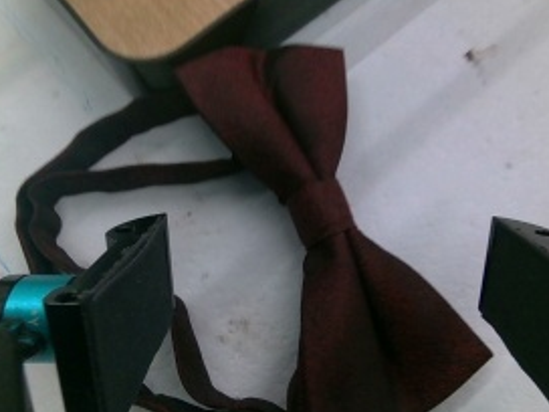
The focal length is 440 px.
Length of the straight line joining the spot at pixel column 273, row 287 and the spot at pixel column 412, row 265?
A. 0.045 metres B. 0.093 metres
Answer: A.
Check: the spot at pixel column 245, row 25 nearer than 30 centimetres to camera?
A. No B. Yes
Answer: B.
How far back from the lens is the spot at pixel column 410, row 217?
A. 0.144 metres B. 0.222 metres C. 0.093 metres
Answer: A.
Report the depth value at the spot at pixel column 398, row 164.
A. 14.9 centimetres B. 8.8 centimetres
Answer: A.
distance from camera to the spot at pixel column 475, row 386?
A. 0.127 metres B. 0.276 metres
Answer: A.
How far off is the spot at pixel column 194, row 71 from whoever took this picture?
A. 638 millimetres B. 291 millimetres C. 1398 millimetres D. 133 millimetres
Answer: D.
